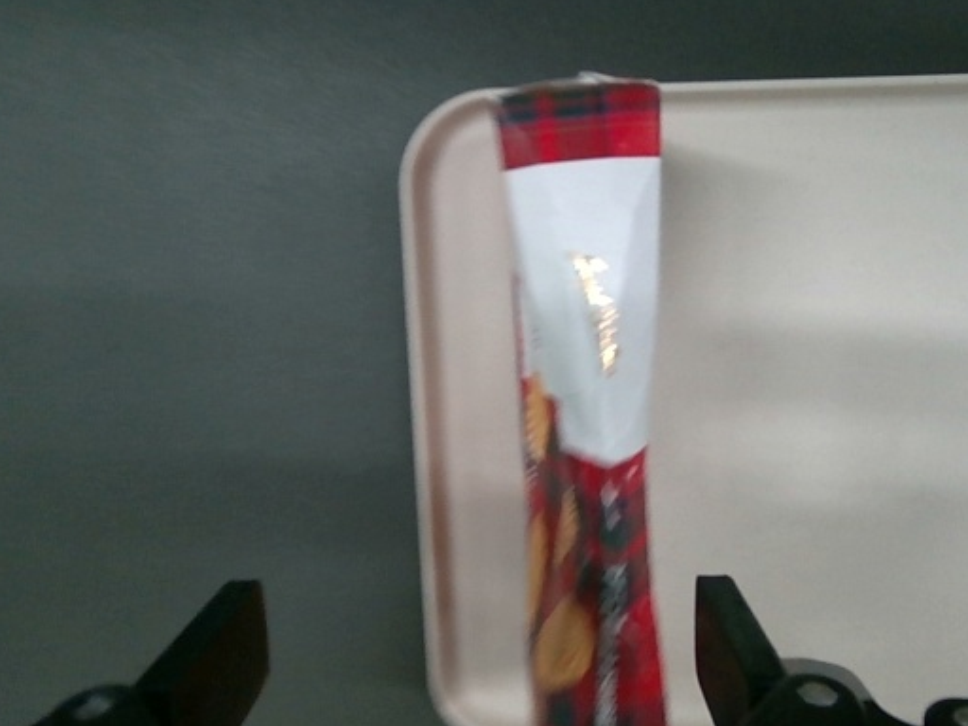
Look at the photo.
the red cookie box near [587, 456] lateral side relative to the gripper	right
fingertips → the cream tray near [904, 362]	20 cm
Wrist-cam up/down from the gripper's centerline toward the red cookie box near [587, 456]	up
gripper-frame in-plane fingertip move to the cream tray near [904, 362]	right 16 cm, up 3 cm
